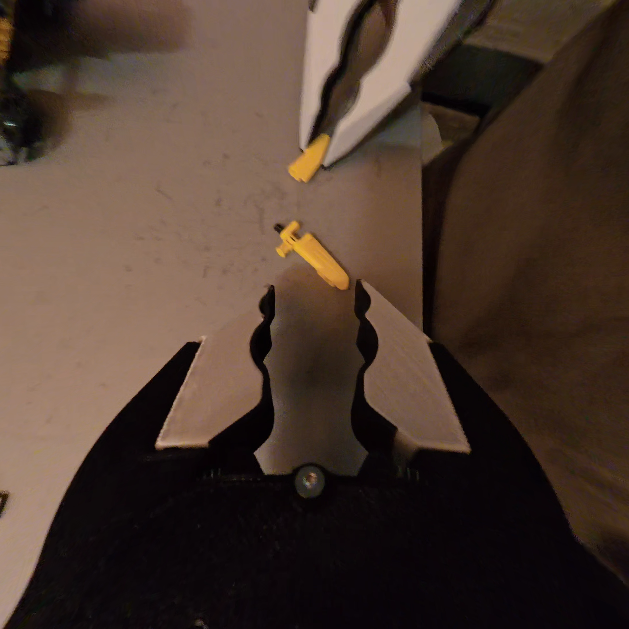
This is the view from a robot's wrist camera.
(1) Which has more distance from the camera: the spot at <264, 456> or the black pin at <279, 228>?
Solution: the black pin at <279, 228>
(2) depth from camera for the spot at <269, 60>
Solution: 204 millimeters
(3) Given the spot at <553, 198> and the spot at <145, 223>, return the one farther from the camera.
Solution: the spot at <145, 223>
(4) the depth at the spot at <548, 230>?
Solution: 126 millimeters
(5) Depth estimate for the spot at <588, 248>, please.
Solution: 117 millimeters
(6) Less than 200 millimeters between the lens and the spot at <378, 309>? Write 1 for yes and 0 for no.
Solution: 1
